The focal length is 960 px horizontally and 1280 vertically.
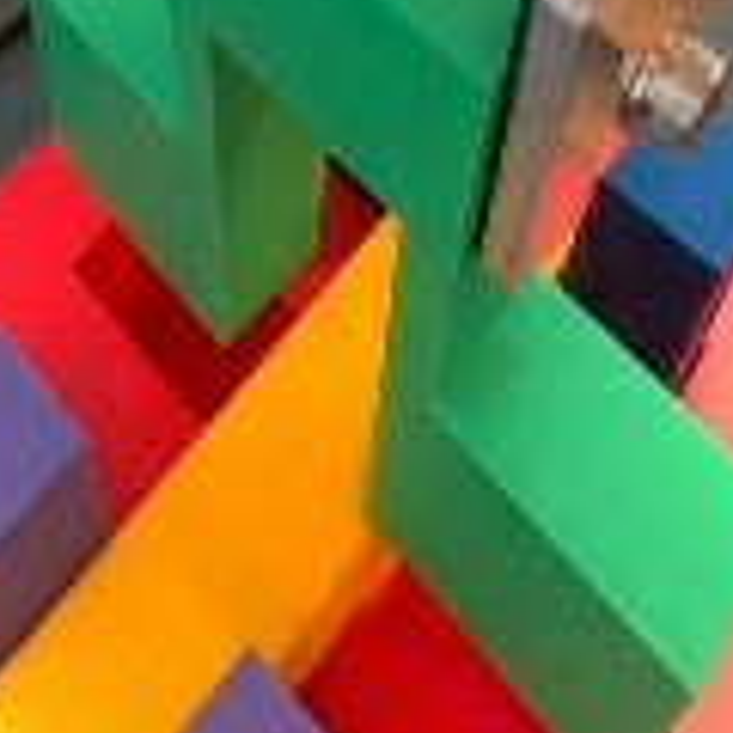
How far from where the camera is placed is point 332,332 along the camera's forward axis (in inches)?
8.38

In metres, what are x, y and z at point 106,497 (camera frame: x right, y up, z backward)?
(-0.061, -0.023, -0.222)

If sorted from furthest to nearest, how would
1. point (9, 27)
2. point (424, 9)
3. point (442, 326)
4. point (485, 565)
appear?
point (9, 27) > point (485, 565) > point (442, 326) > point (424, 9)

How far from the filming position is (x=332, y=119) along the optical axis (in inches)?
5.47

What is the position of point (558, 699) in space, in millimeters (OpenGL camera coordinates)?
(34, -44, -176)

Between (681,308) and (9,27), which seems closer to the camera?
(681,308)

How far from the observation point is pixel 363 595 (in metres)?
0.216

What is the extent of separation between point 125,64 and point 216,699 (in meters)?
0.095

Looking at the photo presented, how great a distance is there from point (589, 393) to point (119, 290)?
15.6 cm

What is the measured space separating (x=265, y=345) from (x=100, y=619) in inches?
3.78

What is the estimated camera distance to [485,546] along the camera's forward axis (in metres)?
0.169

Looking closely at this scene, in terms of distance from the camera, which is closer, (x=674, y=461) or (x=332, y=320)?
(x=674, y=461)

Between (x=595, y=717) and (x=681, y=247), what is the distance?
2.86 inches

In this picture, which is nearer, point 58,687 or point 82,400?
point 58,687

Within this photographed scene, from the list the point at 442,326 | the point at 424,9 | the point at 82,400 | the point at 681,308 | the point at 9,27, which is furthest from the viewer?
the point at 9,27

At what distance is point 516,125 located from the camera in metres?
0.116

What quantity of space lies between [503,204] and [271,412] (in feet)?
0.297

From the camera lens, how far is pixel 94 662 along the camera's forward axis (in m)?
0.179

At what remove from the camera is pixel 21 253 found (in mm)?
249

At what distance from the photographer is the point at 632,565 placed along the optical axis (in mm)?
152

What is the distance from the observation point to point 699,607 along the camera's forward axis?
15.0cm

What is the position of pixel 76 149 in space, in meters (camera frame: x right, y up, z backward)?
(-0.069, 0.039, -0.222)

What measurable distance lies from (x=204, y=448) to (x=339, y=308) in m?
0.039
